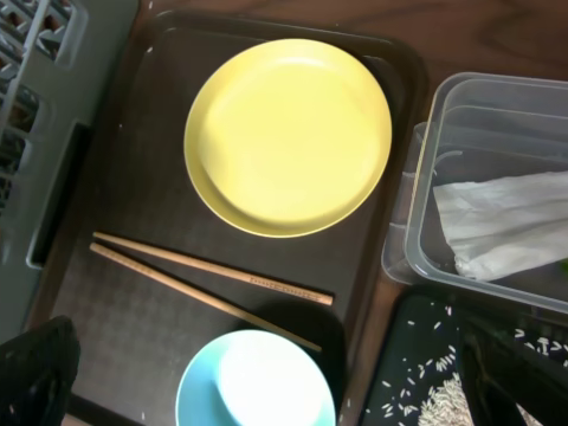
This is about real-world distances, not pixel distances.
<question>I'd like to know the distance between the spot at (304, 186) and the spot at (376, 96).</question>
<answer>Approximately 10.1 centimetres</answer>
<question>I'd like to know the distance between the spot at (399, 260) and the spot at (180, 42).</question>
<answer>Approximately 31.2 centimetres</answer>
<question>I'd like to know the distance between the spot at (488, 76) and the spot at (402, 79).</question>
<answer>Approximately 12.5 centimetres</answer>
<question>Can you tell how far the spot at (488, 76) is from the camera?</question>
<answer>Approximately 23.8 centimetres</answer>
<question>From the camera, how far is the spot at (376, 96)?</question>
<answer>Approximately 34.0 centimetres</answer>
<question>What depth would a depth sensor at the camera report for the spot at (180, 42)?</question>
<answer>Approximately 40.1 centimetres</answer>
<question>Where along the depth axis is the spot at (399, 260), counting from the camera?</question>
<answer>Approximately 32.5 centimetres</answer>
